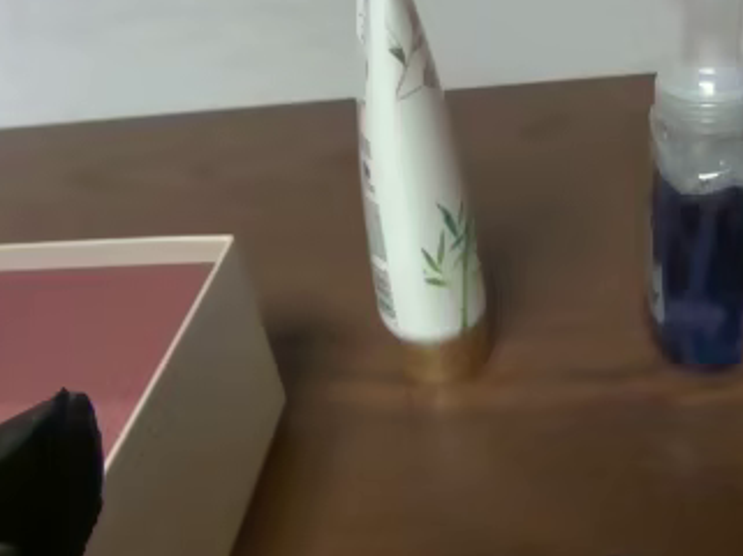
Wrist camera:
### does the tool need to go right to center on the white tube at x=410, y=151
no

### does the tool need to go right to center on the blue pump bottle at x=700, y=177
yes

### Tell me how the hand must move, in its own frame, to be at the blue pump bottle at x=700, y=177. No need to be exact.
3 in to the right, then 2 in down, then 7 in forward.

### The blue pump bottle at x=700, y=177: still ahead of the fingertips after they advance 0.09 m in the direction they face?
yes

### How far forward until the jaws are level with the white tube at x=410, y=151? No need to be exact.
8 in.

